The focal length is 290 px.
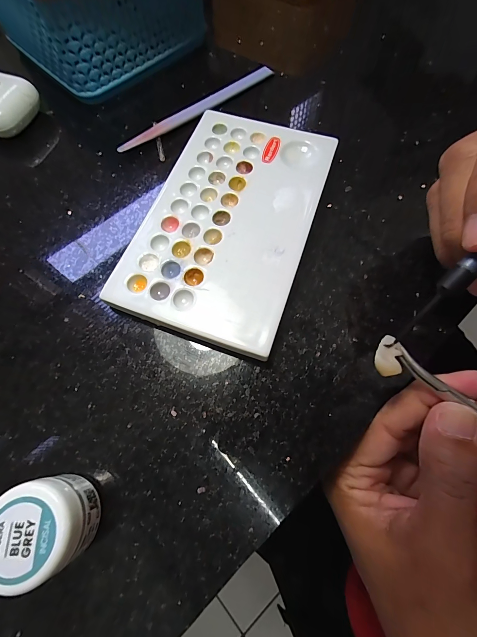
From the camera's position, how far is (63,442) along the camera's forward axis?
138 millimetres

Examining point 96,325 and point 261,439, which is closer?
point 261,439

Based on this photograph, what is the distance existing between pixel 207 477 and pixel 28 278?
5.87 inches

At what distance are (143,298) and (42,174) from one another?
13.1 cm

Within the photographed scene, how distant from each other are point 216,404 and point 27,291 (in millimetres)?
126

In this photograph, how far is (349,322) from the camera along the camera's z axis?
0.158m

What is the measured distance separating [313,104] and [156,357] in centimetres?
114.4

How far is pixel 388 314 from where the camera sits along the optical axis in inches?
6.26

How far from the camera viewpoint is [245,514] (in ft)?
0.414

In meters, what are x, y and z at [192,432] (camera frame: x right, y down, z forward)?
(-0.022, 0.054, 0.139)

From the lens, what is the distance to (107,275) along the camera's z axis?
0.171 metres

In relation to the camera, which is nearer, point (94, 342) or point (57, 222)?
point (94, 342)

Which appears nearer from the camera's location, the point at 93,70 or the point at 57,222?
the point at 57,222

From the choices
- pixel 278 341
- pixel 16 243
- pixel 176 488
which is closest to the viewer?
pixel 176 488

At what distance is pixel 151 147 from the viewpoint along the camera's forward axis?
0.206m

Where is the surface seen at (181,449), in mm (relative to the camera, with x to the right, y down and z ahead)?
(-27, 61, 136)

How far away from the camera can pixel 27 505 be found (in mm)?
104

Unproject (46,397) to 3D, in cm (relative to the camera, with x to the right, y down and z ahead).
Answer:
(-9.6, 3.9, 14.6)

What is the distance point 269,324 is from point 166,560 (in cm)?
11.0

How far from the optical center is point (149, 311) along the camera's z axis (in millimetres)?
150

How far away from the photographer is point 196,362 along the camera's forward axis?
15.2 centimetres

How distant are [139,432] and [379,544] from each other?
119 mm

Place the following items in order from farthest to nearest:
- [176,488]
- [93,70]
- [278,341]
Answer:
[93,70]
[278,341]
[176,488]
